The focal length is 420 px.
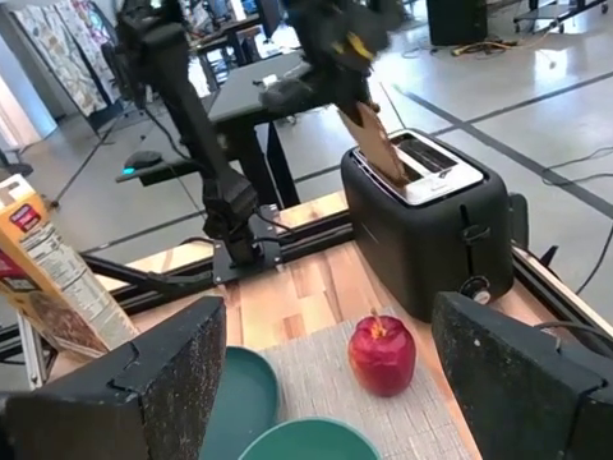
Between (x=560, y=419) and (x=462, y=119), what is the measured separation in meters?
3.131

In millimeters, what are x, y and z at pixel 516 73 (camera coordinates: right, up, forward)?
(1677, 1250, 3340)

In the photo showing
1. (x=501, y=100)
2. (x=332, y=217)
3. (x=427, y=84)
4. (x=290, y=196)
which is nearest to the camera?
(x=332, y=217)

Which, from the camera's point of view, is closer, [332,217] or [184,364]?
[184,364]

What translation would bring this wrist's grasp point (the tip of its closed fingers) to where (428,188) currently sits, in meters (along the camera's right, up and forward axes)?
(0.130, 0.066, 0.364)

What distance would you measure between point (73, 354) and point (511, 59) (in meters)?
4.060

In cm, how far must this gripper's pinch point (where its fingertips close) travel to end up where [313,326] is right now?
49.8

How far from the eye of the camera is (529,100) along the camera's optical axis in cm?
288.4

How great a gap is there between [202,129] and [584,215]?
180.1cm

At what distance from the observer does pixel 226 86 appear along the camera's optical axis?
1.352m

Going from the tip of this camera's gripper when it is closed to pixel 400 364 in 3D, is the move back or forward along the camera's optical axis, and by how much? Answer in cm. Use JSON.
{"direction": "forward", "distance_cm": 32.2}

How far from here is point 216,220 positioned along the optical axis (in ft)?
2.199

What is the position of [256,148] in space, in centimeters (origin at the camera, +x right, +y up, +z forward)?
(-14.0, 22.3, 114.2)

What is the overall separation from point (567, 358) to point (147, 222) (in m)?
3.153

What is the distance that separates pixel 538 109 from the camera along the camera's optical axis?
9.015 feet

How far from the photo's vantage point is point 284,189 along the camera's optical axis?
171.7 cm

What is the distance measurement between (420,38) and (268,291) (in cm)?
504.7

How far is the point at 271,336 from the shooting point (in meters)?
0.598

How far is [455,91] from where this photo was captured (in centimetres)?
338.6

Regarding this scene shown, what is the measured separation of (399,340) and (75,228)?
3418 millimetres

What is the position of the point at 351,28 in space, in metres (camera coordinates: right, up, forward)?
(0.043, 0.191, 0.394)

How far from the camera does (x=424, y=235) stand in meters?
0.454

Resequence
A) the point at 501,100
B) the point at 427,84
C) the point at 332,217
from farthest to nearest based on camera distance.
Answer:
1. the point at 427,84
2. the point at 501,100
3. the point at 332,217

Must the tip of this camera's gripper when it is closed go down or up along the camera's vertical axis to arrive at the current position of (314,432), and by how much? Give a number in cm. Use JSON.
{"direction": "down", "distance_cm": 17.6}

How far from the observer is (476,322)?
8.3 cm

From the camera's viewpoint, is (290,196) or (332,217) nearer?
(332,217)

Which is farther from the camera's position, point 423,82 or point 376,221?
point 423,82
